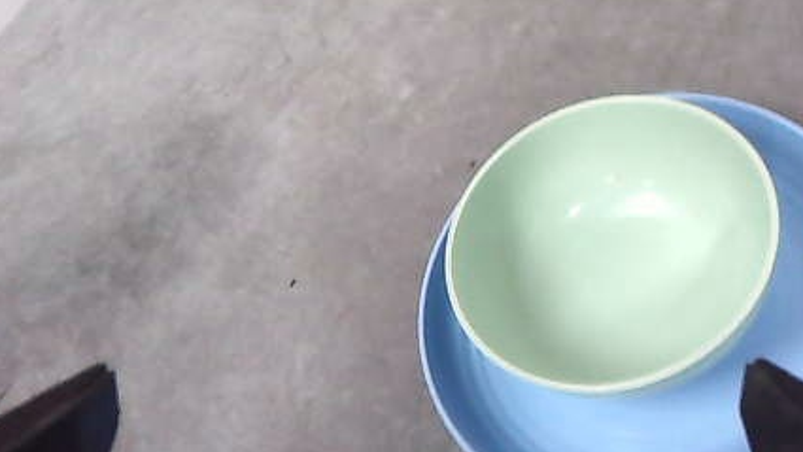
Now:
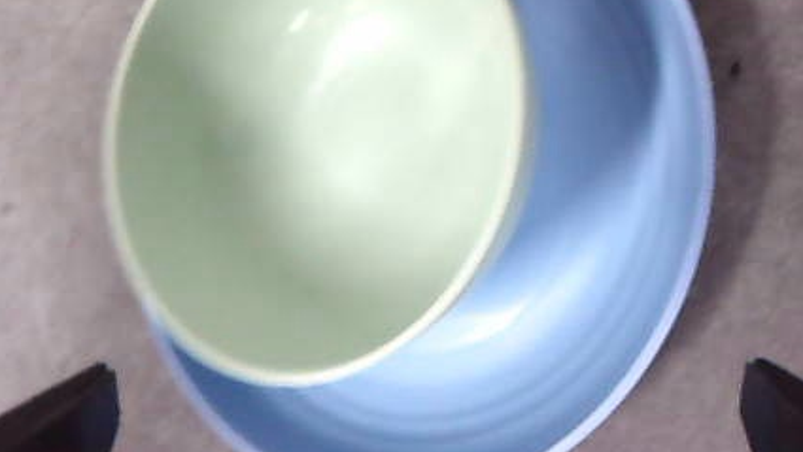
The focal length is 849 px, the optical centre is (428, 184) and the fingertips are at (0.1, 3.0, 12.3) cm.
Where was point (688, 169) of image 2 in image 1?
out of view
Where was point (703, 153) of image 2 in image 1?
out of view
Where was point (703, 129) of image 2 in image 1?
out of view
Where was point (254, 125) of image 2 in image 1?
[533, 250]
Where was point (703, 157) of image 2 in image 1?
out of view
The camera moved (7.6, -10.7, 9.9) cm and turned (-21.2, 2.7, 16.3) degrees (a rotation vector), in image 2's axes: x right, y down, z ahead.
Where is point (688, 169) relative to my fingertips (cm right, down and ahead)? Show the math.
In image 1: out of view, so can't triangulate
Depth ≈ 22.0 cm
Right of the camera = (x - centre x) · depth / focal length = (688 - 428) · 22.0 / 849 = 6.7 cm
Down from the camera = (y - centre y) · depth / focal length = (169 - 184) · 22.0 / 849 = -0.4 cm
Offset = (right, down, depth) - fingertips = (6.7, -0.4, 22.0) - (0.1, 3.0, 12.3) = (6.6, -3.4, 9.7) cm
Between the fingers? no
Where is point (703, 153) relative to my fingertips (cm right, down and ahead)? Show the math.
In image 1: out of view, so can't triangulate
Depth ≈ 21.0 cm
Right of the camera = (x - centre x) · depth / focal length = (703 - 428) · 21.0 / 849 = 6.8 cm
Down from the camera = (y - centre y) · depth / focal length = (153 - 184) · 21.0 / 849 = -0.8 cm
Offset = (right, down, depth) - fingertips = (6.8, -0.8, 21.0) - (0.1, 3.0, 12.3) = (6.7, -3.8, 8.7) cm
Between the fingers? no
